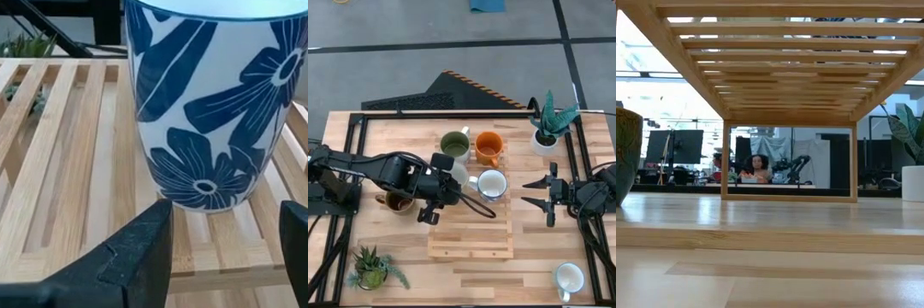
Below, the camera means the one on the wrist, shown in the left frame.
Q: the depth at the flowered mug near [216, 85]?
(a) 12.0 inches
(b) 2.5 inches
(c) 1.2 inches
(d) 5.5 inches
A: d
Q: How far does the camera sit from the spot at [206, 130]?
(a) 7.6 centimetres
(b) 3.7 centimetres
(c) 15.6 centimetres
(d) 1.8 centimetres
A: c
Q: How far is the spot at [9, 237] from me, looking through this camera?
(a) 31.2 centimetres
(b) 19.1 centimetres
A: b
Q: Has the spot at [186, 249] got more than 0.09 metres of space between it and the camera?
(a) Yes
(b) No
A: a
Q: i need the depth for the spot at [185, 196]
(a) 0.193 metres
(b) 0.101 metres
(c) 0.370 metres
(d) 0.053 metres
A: a
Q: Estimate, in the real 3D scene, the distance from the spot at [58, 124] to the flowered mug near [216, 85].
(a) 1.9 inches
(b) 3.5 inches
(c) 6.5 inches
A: c
